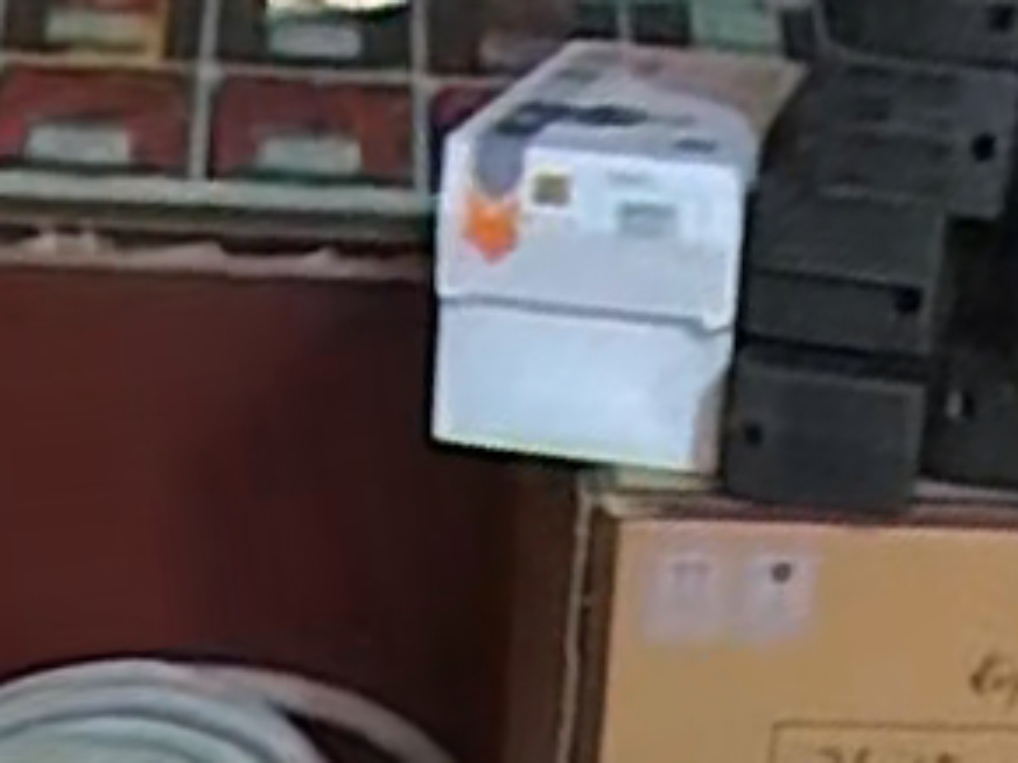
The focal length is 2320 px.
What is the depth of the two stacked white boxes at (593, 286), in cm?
101.1
